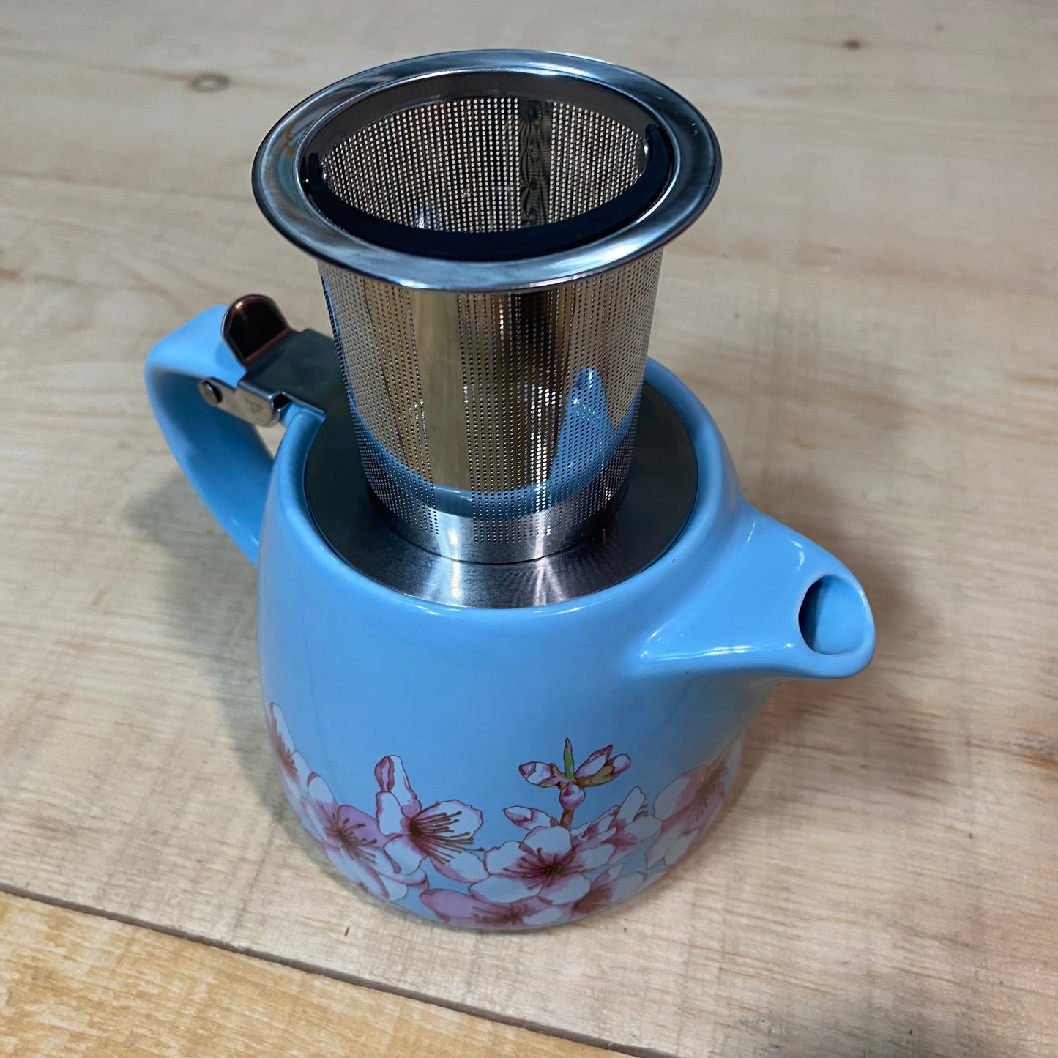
Input: farther from camera: the infuser rim or the spot at [869, 255]?
Output: the spot at [869, 255]
Input: Could you check if the teapot handle is closer to the camera than 9.3 inches? Answer yes or no.
Output: no
Input: What's the range from the camera to the spot at [599, 364]?
Output: Looks like 11.7 inches.
Input: What distance is there between the teapot handle at [209, 427] and the infuser rim at [510, 272]?
Output: About 6.0 inches.
Input: Determine whether the spot at [505, 70] is located at a distance greater than 8 inches from the camera. Answer yes or no.
Output: yes
